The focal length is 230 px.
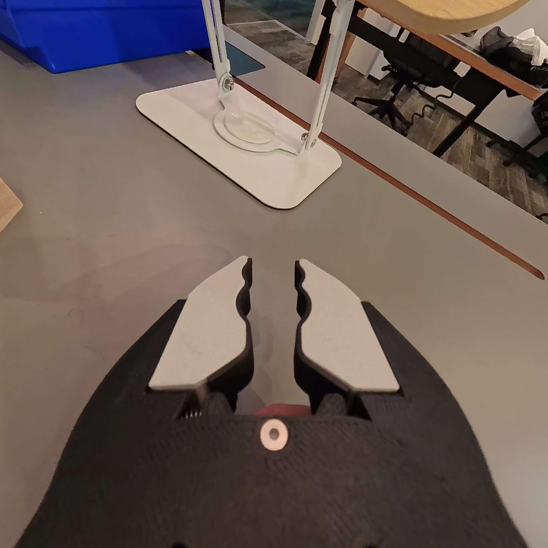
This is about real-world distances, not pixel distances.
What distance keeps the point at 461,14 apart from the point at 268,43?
3702mm

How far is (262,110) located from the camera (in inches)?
12.83

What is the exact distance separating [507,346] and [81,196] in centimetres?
41.7

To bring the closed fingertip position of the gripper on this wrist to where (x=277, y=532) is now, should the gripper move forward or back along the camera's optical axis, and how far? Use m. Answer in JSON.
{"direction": "back", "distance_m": 0.107}

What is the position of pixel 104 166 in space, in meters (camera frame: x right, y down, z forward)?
(-0.153, -0.097, 0.208)

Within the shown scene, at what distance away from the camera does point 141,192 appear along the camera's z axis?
0.205 meters

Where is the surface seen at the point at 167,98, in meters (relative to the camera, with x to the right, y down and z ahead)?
(-0.130, -0.215, 0.281)

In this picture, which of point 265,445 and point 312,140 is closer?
point 265,445

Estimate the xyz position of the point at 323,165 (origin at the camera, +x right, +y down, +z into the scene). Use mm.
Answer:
(64, -141, 299)

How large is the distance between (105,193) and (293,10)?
5519 millimetres

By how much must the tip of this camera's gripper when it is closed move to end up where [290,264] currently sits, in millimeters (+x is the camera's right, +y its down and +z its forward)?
(15, -2, 66)

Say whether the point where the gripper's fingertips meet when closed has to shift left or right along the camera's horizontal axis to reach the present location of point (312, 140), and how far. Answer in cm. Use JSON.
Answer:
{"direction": "right", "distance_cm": 4.5}

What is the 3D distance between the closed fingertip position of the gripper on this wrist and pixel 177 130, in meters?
0.216

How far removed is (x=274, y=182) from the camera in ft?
0.841

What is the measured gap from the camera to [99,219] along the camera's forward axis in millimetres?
181

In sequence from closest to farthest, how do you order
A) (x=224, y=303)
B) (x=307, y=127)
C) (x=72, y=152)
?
(x=224, y=303), (x=72, y=152), (x=307, y=127)

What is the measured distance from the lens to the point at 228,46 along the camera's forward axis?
1.376 feet

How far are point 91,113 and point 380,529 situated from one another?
13.92 inches

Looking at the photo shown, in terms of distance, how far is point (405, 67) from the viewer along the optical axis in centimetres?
186.8

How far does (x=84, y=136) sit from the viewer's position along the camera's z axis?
0.219 metres

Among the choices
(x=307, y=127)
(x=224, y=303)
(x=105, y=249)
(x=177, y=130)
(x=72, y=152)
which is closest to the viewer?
(x=224, y=303)

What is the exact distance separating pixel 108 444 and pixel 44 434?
109 millimetres

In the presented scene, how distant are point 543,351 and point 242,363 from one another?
342 mm

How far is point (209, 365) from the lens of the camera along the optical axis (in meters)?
0.069

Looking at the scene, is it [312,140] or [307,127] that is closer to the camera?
[312,140]

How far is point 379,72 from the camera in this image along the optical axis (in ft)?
9.938
